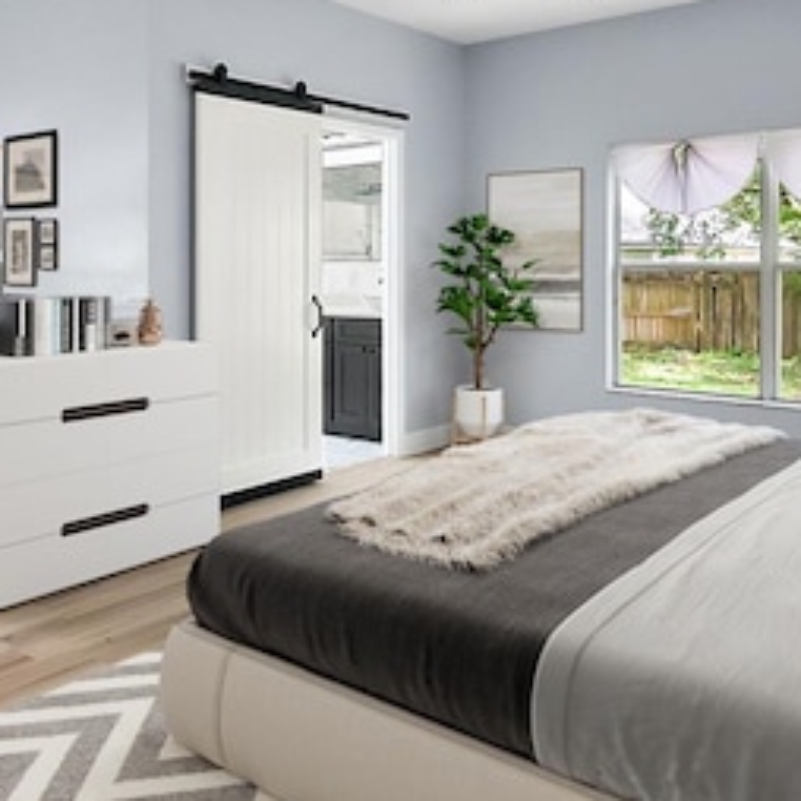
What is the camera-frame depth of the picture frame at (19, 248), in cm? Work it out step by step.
Edges: (19, 216), (19, 287)
Actual size across the line of sight: about 38.8 cm
Size in the image = 287 - 216 = 71 px
Focal length: about 930 px
Distance from the camera = focal length * actual size / size in the image = 930 * 38.8 / 71 = 508.2 cm
